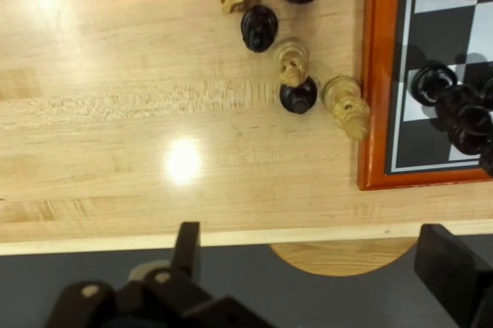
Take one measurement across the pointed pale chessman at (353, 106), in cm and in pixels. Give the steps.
Actual span ≈ 2.4 cm
Opposite edges: (334, 116), (364, 101)
Apparent span = √((364 - 334)² + (116 - 101)²) = 34 px
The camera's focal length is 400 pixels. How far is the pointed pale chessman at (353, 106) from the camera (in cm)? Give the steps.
Depth = focal length × actual span / apparent span = 400 × 2.4 / 34 = 28.2 cm
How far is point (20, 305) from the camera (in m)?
1.990
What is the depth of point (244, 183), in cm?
37.9
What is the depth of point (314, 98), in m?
0.303
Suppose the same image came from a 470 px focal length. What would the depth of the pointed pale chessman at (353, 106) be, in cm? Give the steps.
Depth = focal length × actual span / apparent span = 470 × 2.4 / 34 = 33.2 cm
